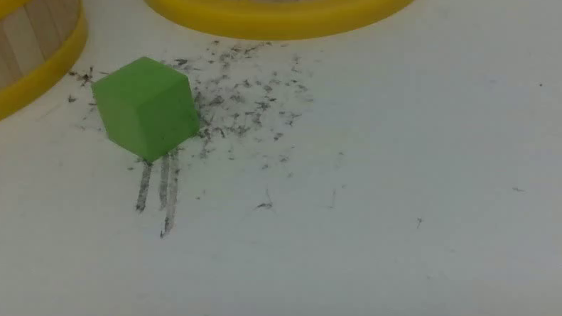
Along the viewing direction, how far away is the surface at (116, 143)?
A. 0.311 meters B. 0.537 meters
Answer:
A.
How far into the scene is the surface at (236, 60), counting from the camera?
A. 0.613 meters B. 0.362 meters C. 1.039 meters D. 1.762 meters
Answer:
B.
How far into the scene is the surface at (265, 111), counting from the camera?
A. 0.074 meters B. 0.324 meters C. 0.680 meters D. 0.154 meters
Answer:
B.
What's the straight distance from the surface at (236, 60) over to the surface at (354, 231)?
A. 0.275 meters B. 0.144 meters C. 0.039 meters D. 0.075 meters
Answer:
B.
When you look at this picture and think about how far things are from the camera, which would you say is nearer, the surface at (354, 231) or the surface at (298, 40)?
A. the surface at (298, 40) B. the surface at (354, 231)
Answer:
B.
